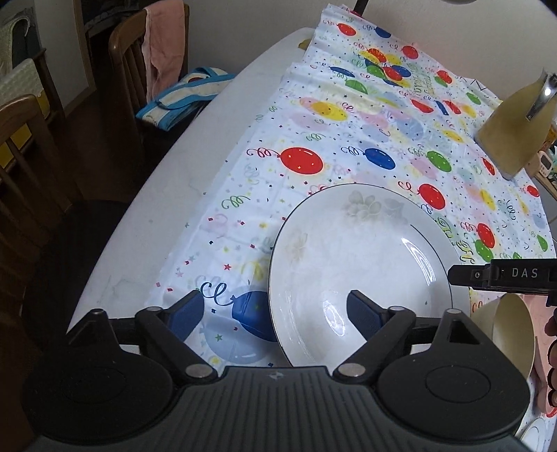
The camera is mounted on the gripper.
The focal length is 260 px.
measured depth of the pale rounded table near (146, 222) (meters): 0.215
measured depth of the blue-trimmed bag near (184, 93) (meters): 0.669
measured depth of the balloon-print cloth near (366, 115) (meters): 0.358
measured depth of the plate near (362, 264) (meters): 0.228
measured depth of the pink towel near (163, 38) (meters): 0.585
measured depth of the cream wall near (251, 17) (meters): 0.632
